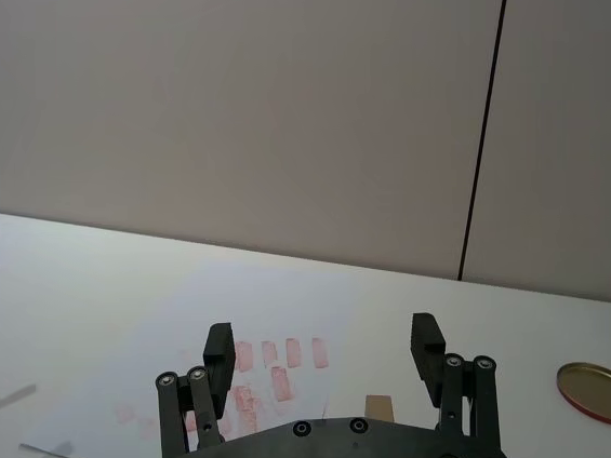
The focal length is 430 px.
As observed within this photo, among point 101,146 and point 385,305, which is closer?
point 385,305

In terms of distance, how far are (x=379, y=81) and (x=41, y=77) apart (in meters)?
0.457

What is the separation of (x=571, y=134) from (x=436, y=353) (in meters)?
0.388

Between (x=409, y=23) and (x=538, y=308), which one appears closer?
(x=409, y=23)

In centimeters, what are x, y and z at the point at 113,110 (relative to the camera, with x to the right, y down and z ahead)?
(-25.8, -15.9, 56.8)

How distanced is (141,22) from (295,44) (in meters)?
0.195

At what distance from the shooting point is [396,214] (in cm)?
52.1

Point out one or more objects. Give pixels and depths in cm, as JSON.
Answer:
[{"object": "stamp", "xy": [380, 407], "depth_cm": 29.8}]

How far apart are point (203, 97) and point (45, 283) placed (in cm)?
29.5

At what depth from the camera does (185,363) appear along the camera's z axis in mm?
395

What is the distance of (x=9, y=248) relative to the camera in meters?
0.587

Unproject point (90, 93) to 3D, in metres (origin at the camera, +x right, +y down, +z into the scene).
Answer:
(-0.288, -0.182, 0.566)

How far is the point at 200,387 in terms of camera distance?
13.7 cm

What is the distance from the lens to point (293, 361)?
401 mm

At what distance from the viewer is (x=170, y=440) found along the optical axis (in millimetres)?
118

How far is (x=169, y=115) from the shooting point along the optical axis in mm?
548

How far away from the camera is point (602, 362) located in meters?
0.402

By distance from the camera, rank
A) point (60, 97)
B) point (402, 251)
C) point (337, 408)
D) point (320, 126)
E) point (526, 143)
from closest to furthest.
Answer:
point (337, 408)
point (526, 143)
point (320, 126)
point (402, 251)
point (60, 97)
